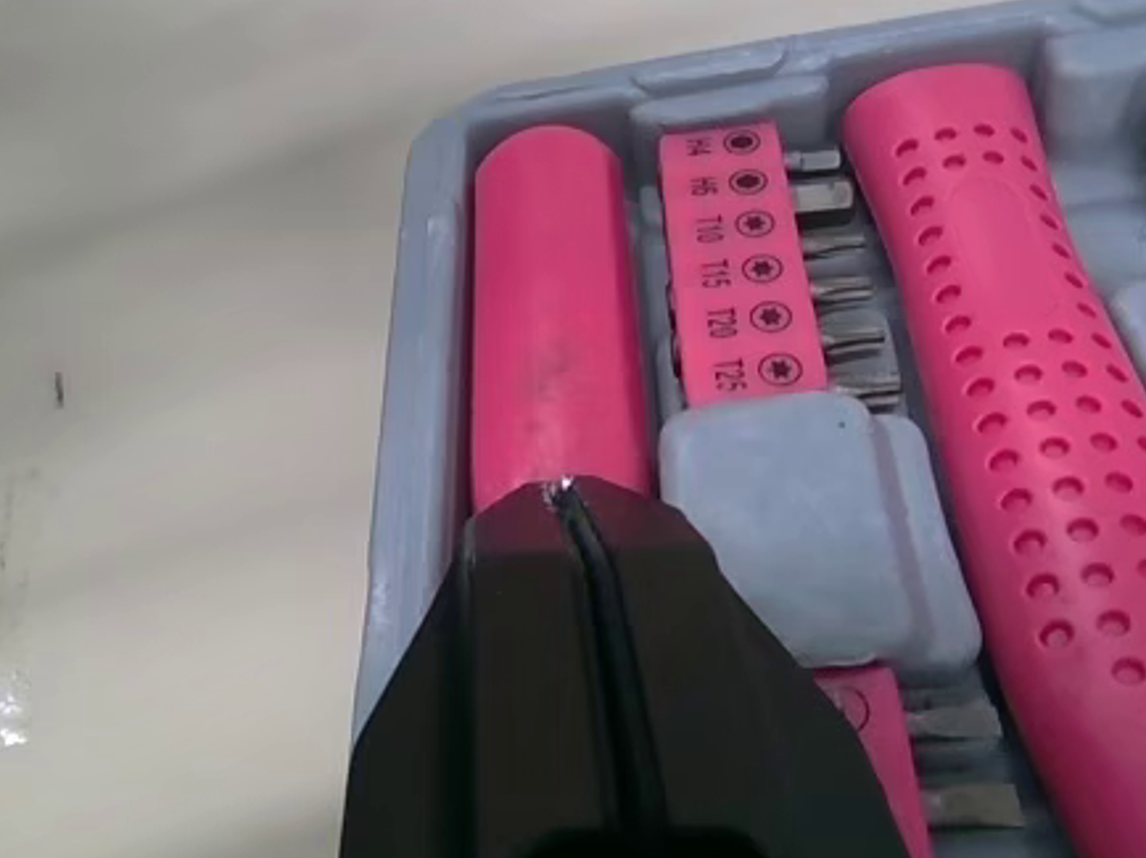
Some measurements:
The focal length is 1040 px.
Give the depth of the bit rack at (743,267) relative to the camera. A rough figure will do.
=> About 13 cm
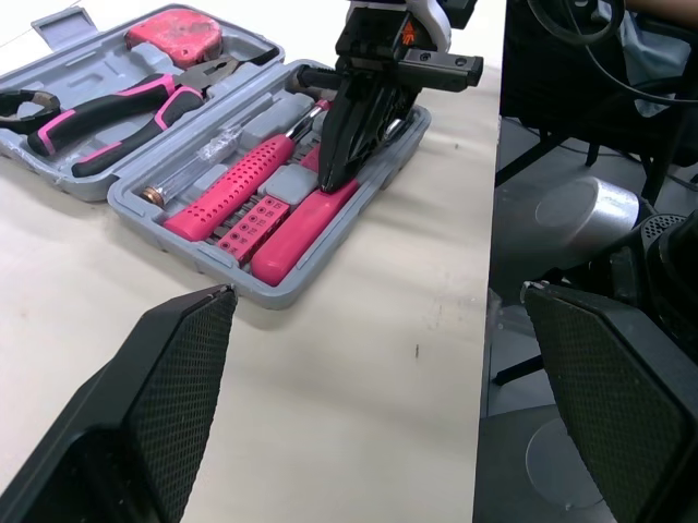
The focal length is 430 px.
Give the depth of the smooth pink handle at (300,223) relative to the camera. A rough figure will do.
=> About 23 cm
